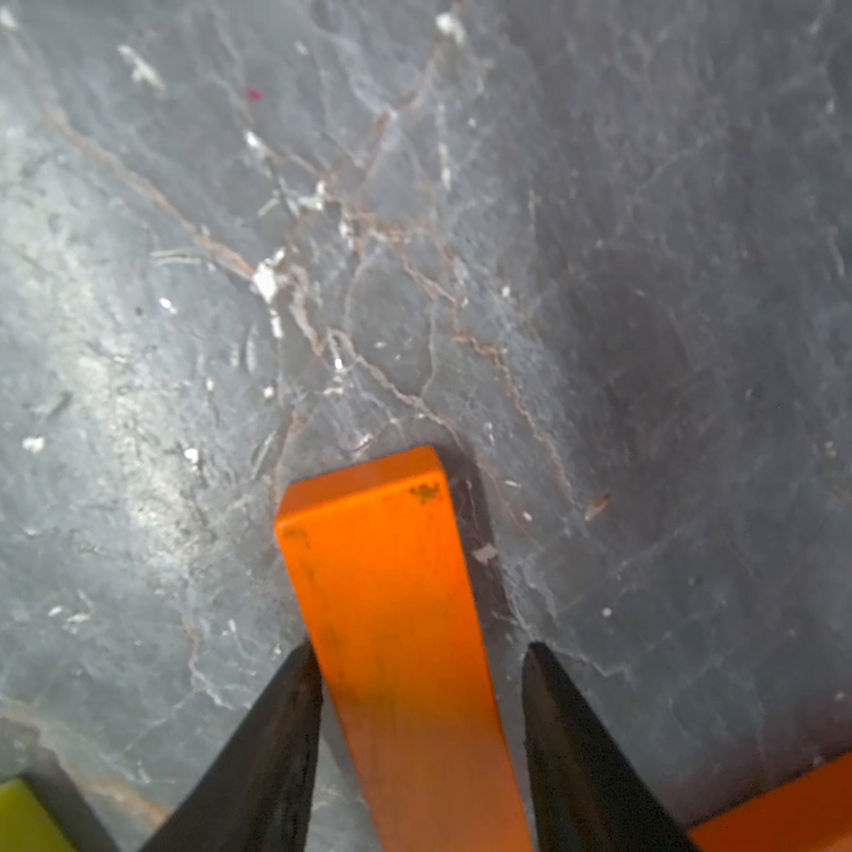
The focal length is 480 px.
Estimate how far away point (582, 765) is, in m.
0.065
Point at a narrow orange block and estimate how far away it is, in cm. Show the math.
Position in the image: (369, 539)
Opposite edges: (327, 684), (483, 647)
Size in pixels = √((483 − 327)² + (684 − 647)²) = 160 px
True size ≈ 2.8 cm
Depth = focal length × true size / size in pixels = 480 × 2.8 / 160 = 8.4 cm
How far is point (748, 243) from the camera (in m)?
0.093
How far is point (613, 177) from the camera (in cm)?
8.7
